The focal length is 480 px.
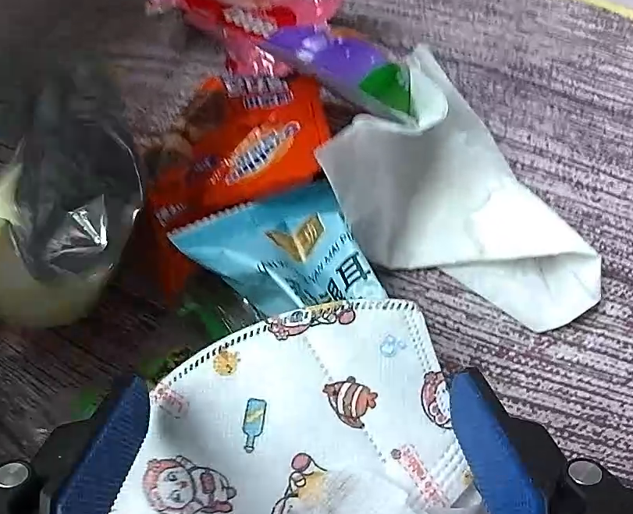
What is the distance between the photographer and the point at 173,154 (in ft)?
0.541

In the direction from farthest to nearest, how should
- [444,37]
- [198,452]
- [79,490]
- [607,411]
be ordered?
[444,37] → [607,411] → [198,452] → [79,490]

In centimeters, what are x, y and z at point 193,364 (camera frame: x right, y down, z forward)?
(-3.1, 2.7, 11.7)

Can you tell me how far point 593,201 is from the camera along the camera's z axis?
7.00 inches

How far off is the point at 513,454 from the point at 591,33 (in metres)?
0.238

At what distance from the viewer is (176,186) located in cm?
16.3

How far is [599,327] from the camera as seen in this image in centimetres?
15.9

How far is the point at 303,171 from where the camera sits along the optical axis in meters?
0.154

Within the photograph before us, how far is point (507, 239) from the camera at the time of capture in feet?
0.541

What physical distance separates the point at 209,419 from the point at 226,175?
0.083 m

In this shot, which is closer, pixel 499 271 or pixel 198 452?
pixel 198 452

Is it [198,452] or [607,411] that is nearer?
[198,452]

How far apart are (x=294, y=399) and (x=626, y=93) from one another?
0.215m

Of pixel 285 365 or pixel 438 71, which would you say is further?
pixel 438 71

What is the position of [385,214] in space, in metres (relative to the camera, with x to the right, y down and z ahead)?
(0.025, -0.015, 0.171)

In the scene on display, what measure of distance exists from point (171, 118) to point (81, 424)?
6.85 inches

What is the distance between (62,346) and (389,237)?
144mm

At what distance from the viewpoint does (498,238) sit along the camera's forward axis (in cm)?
16.7

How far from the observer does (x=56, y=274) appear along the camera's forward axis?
0.477 ft

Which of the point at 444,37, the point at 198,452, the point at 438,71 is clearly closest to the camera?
the point at 198,452

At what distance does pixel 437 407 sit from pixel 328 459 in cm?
3.2

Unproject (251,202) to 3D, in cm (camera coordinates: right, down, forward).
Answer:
(-2.1, -1.8, 15.5)

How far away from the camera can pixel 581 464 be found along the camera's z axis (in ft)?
0.236
